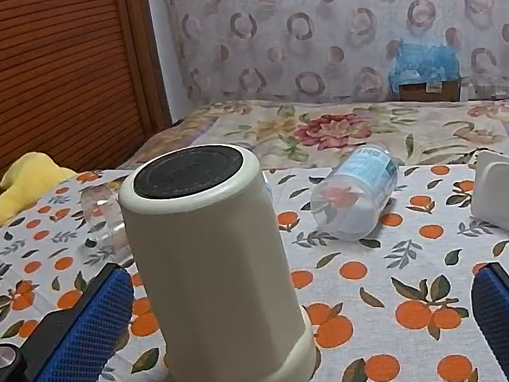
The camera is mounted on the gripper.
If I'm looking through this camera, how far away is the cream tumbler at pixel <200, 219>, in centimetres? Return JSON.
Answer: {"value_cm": 16.3}
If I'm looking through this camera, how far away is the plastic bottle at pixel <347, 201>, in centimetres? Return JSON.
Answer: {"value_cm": 33.5}
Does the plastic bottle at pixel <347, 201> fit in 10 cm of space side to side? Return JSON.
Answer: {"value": true}
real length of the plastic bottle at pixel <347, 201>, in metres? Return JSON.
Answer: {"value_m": 0.091}
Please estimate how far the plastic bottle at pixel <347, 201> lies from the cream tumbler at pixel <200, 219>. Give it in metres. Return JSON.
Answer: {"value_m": 0.188}
